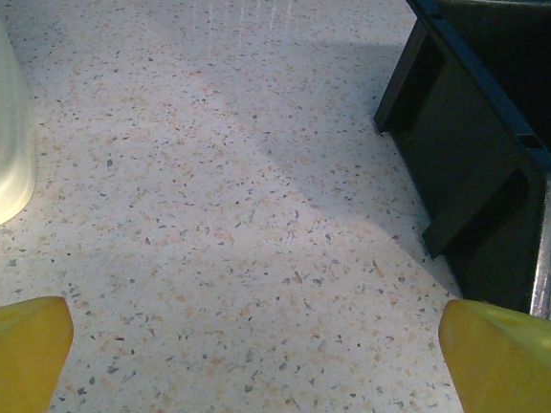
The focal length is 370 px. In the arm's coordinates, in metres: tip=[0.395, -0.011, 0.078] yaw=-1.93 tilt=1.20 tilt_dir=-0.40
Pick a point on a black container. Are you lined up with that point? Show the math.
Black container: at (466, 109)
Where the gripper would land if it went straight down: (236, 386)
Offset right in the image ≈ 0.098 m
Offset up in the image ≈ 0.103 m
Image right, in the arm's axes = (cos(yaw), sin(yaw)) = (cos(-1.93), sin(-1.93)) = (-0.352, -0.936)
Image up, in the arm's axes = (-sin(yaw), cos(yaw)) = (0.936, -0.352)
Move = offset right · image right + offset up · image up = 0.098 · (-0.352, -0.936) + 0.103 · (0.936, -0.352) = (0.062, -0.128) m
Goal = tip + move = (0.395, -0.011) + (0.062, -0.128) = (0.457, -0.139) m
Distance to move = √(0.062² + (-0.128)²) = 0.142 m
Lined up (within 0.02 m)? 0.142 ≥ 0.02, so no
